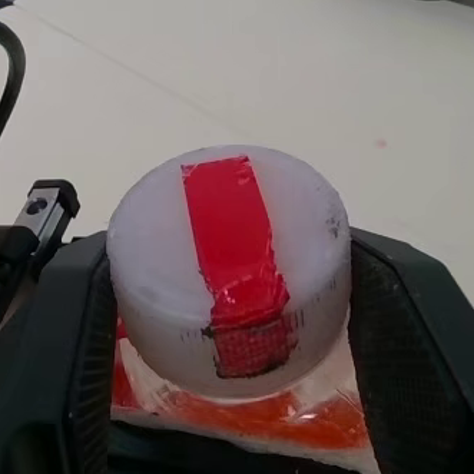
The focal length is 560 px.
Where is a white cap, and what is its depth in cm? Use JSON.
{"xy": [162, 284], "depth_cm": 8.2}
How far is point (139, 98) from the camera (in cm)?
48.0
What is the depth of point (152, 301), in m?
0.081
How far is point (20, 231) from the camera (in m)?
0.137
